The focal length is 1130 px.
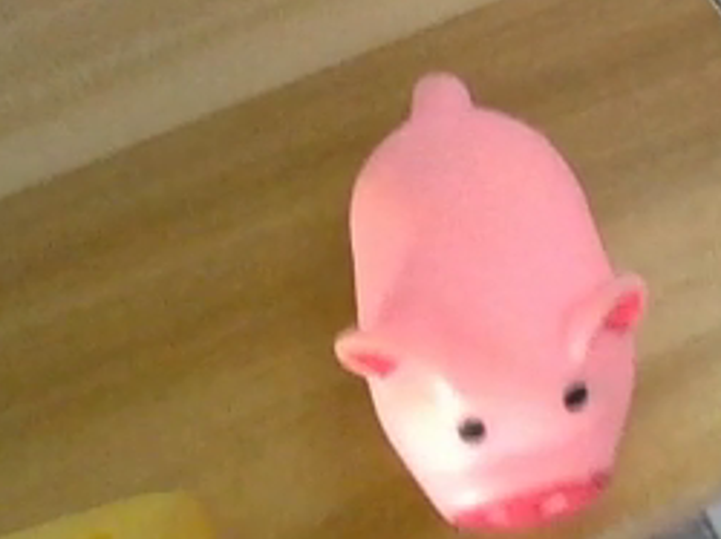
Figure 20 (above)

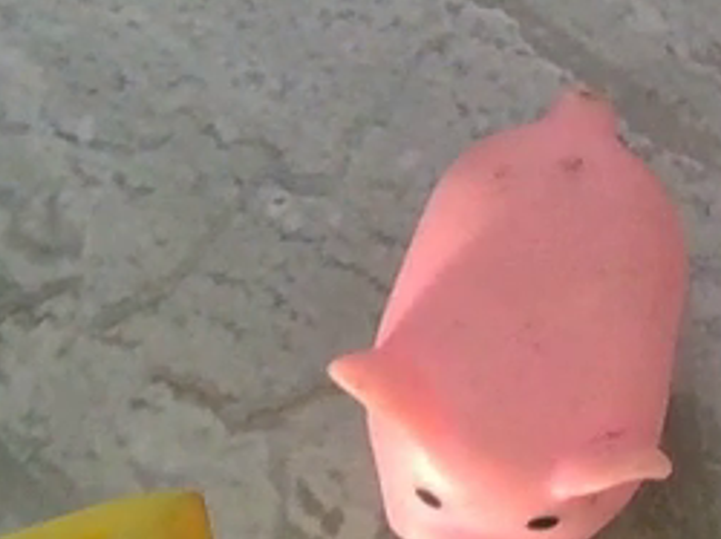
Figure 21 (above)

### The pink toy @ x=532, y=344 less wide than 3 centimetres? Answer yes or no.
no

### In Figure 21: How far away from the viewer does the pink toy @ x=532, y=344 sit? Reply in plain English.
In camera coordinates, the pink toy @ x=532, y=344 has a depth of 10.8 centimetres.

